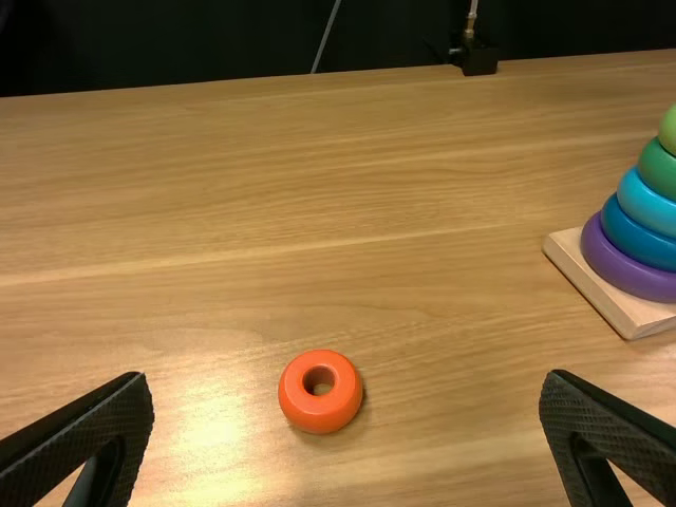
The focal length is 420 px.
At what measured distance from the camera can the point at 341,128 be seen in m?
0.452

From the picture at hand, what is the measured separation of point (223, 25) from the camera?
572 millimetres

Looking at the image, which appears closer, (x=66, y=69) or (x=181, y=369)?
(x=181, y=369)

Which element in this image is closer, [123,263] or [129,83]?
[123,263]

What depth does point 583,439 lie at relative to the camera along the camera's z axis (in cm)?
6.8

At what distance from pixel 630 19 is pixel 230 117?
25.75 inches

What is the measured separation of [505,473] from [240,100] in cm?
47.5

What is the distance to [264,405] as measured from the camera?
222mm

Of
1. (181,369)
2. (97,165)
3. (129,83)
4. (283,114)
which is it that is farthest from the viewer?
(129,83)

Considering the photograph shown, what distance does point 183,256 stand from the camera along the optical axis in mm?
309

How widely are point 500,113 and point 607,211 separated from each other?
25.6cm

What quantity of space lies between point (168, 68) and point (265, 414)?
1.821 feet

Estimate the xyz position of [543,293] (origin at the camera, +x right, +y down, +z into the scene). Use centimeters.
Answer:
(13.5, 2.8, 27.5)

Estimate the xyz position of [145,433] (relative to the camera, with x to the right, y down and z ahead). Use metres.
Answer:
(-0.038, 0.035, 0.079)

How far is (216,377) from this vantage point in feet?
0.771

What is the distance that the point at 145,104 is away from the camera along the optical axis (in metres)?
0.509

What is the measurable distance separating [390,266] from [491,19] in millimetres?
513

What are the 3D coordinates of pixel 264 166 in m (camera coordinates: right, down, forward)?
(-0.074, -0.082, 0.399)

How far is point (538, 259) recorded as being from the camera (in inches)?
11.74

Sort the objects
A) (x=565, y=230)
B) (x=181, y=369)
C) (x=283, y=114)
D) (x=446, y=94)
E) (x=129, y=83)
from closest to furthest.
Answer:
(x=181, y=369) < (x=565, y=230) < (x=283, y=114) < (x=446, y=94) < (x=129, y=83)

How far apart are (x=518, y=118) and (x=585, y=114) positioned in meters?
0.080

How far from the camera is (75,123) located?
0.476 metres

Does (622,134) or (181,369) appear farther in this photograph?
(622,134)
